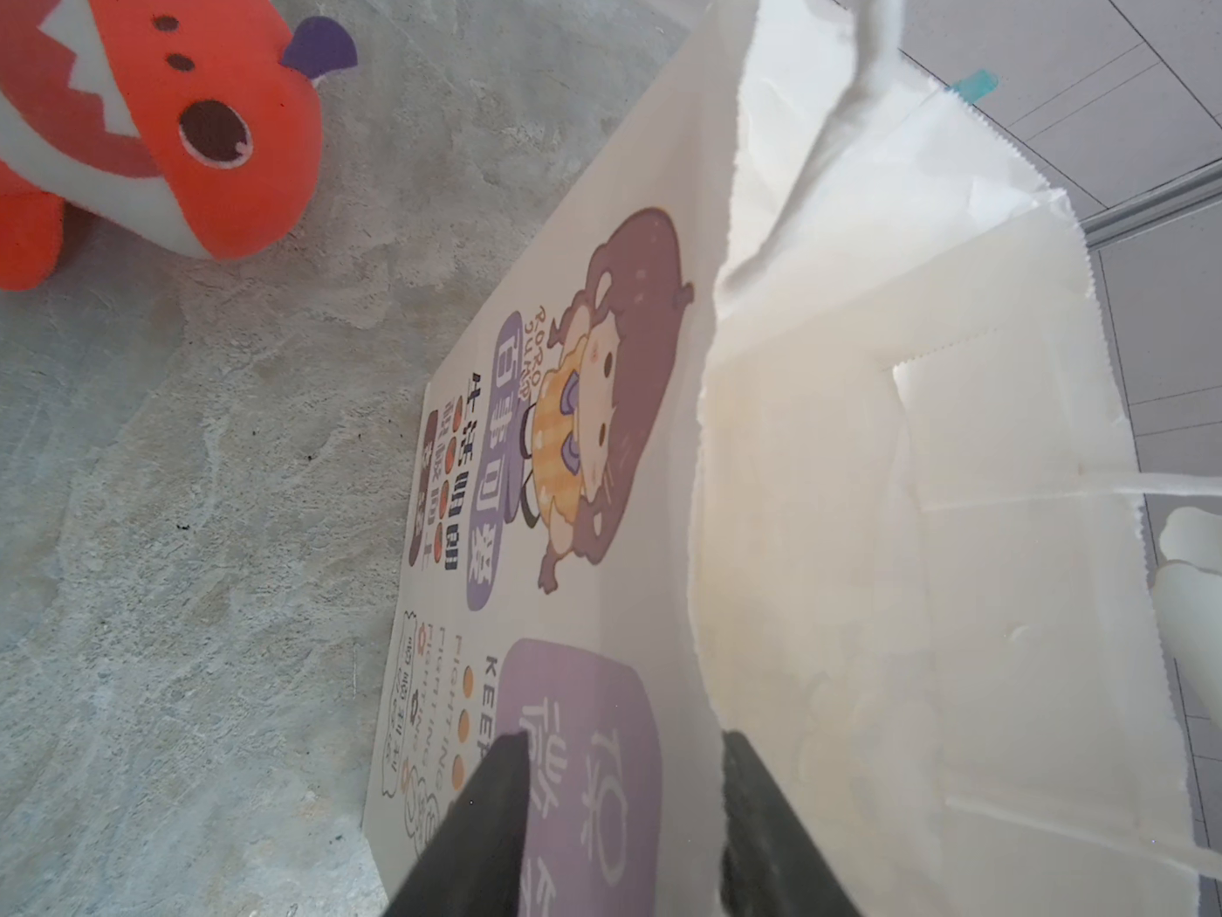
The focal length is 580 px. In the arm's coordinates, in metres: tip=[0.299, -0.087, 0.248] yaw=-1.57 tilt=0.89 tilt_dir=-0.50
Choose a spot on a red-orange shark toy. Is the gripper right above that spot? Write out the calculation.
Red-orange shark toy: pixel (77, 63)
Going straight down, the gripper lands at: (451, 686)
Gap right in the picture ≈ -0.131 m
Gap up in the picture ≈ 0.189 m
Picture right, in the arm's axes = (cos(yaw), sin(yaw)) = (cos(-1.57), sin(-1.57)) = (0.001, -1.000)
Picture up, in the arm's axes = (-sin(yaw), cos(yaw)) = (1.000, 0.001)
Move = gap right × picture right + gap up × picture up = -0.131 × (0.001, -1.000) + 0.189 × (1.000, 0.001) = (0.189, 0.131) m
Target = tip + move = (0.299, -0.087) + (0.189, 0.131) = (0.488, 0.044) m
Distance to move = √(0.189² + 0.131²) = 0.230 m
Lined up (within 0.02 m)? 0.230 ≥ 0.02, so no
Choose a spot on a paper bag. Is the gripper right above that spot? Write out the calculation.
Paper bag: pixel (682, 518)
Going straight down, the gripper lands at: (451, 686)
Gap right in the picture ≈ -0.010 m (measured parallel to the ground, though from here the point appears right of the landing spot)
Gap up in the picture ≈ 0.031 m
Picture right, in the arm's axes = (cos(yaw), sin(yaw)) = (cos(-1.57), sin(-1.57)) = (0.001, -1.000)
Picture up, in the arm's axes = (-sin(yaw), cos(yaw)) = (1.000, 0.001)
Move = gap right × picture right + gap up × picture up = -0.010 × (0.001, -1.000) + 0.031 × (1.000, 0.001) = (0.031, 0.010) m
Target = tip + move = (0.299, -0.087) + (0.031, 0.010) = (0.330, -0.077) m
Distance to move = √(0.031² + 0.010²) = 0.033 m
Lined up (within 0.02 m)? 0.033 ≥ 0.02, so no
